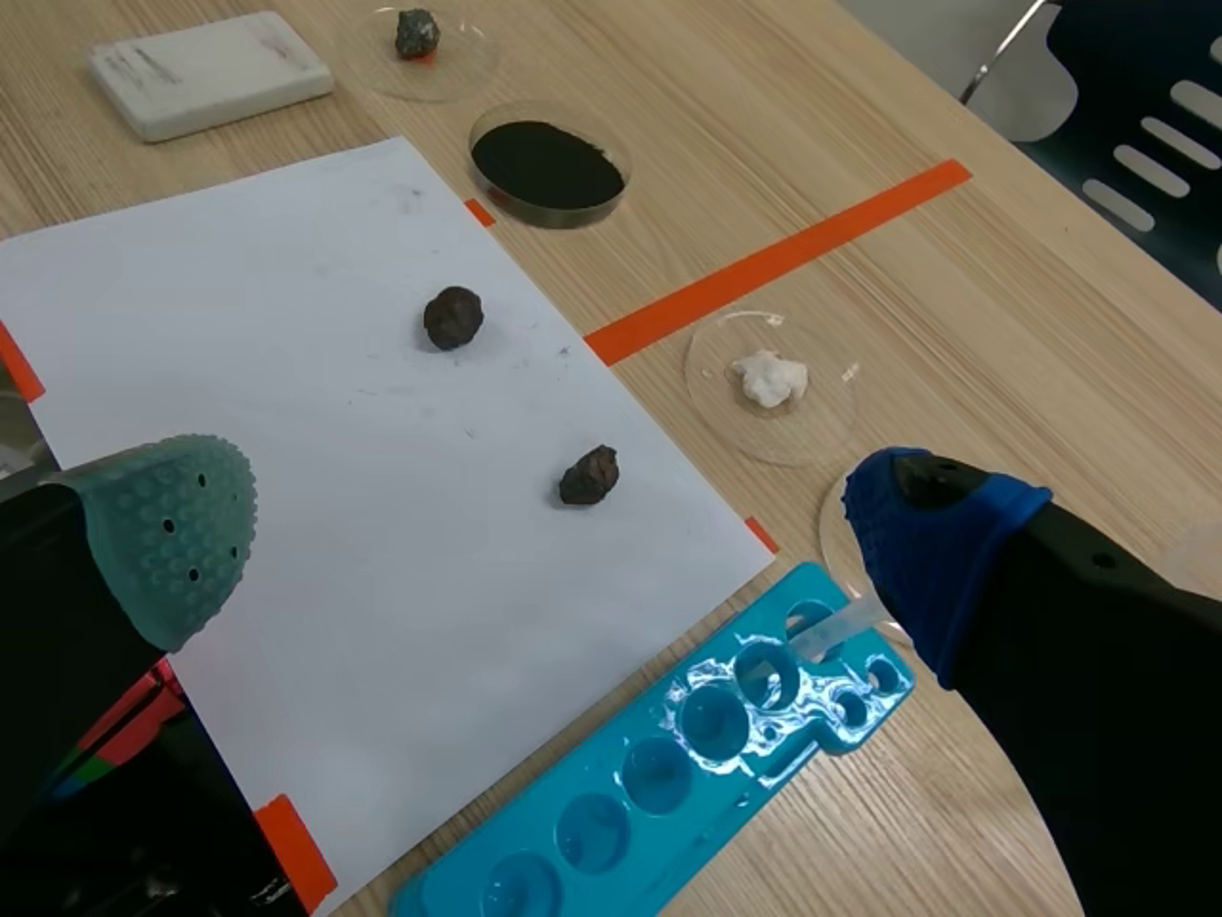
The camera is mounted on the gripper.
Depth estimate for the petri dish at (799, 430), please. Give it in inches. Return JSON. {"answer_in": 14}
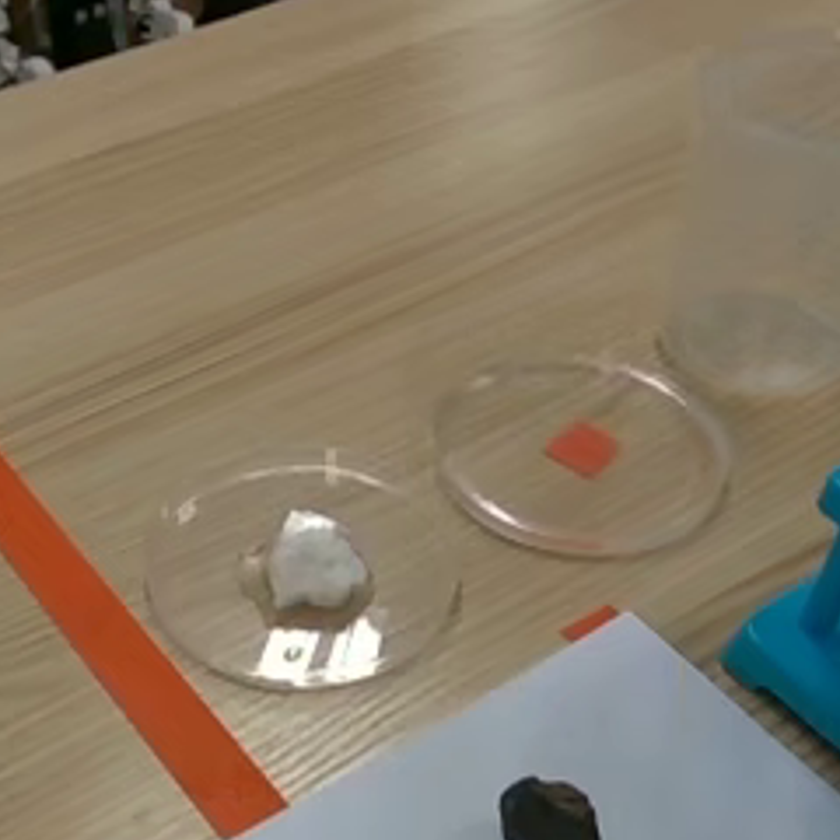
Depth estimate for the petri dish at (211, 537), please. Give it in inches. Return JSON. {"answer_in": 16}
